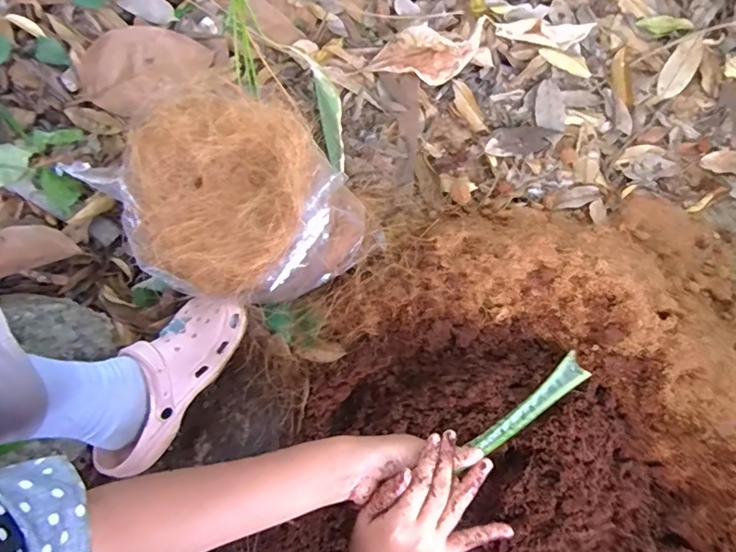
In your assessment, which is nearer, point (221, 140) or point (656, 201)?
point (221, 140)

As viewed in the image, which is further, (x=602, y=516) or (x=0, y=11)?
(x=0, y=11)

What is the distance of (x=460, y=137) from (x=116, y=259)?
1.814ft

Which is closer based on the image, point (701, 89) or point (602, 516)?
point (602, 516)

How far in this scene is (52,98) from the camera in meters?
0.856

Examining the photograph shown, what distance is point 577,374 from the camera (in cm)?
60.2

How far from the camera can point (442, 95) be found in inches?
32.40

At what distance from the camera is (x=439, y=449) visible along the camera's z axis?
0.450m

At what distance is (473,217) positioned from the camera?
0.715 metres

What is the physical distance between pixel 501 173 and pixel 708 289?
33.3 centimetres

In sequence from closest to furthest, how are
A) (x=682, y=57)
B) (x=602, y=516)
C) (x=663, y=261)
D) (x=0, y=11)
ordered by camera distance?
(x=602, y=516) < (x=663, y=261) < (x=682, y=57) < (x=0, y=11)

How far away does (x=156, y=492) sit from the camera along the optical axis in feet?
1.338

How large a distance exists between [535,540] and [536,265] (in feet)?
1.028

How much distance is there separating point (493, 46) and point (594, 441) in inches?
24.34

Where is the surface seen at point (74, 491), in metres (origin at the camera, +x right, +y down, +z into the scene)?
(-0.194, 0.144, 0.357)

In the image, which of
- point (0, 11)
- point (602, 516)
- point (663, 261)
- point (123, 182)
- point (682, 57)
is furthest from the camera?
point (0, 11)

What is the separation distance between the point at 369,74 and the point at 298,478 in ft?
2.110

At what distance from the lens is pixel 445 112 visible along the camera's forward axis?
0.813 meters

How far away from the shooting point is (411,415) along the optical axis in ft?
2.080

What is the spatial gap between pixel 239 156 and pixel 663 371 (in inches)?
21.82

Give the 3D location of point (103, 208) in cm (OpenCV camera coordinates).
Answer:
(-38.1, -9.8, 77.5)

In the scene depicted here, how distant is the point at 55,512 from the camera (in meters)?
0.338

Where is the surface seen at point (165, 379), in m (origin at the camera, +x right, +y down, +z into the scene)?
(-0.246, 0.128, 0.649)
